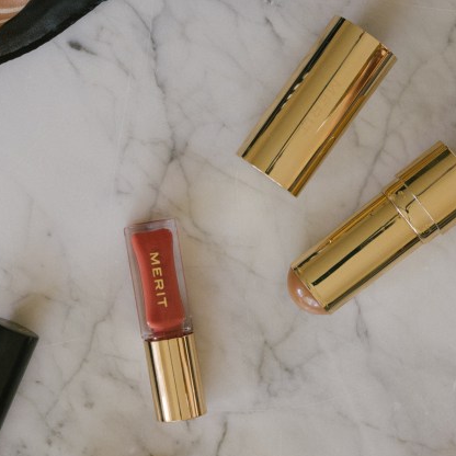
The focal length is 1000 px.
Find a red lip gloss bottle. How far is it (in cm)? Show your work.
Position in the image: (166, 320)
Edge pixels: (150, 224), (181, 421)
Apparent span = √((181 − 150)² + (421 − 224)²) = 199 px
True span ≈ 7.2 cm
Distance from the camera = focal length × true span / apparent span = 1000 × 7.2 / 199 = 36.2 cm
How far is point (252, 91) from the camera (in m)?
0.366
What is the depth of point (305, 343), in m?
0.379
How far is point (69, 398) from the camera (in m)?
0.383
